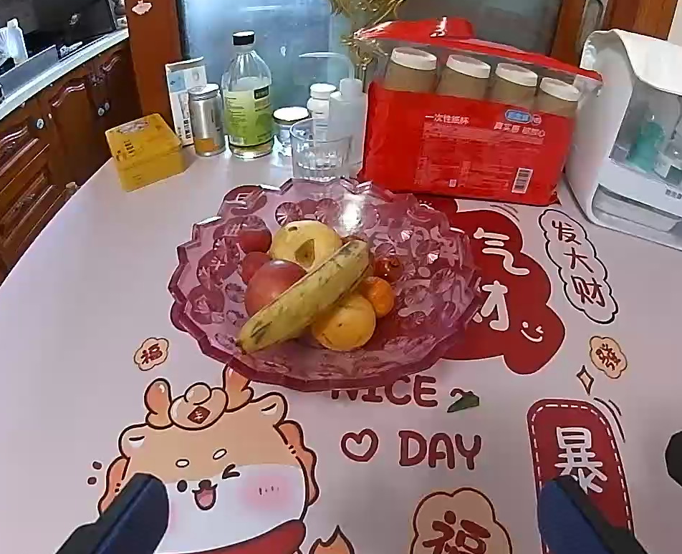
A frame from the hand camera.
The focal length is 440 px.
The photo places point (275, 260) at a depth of 15.2in.
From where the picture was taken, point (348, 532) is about 11.0in away.
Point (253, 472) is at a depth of 12.3in.
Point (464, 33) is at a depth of 18.9in.
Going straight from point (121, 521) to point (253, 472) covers 10.0in.
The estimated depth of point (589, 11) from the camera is 20.9in.
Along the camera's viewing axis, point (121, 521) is 3.1in out.
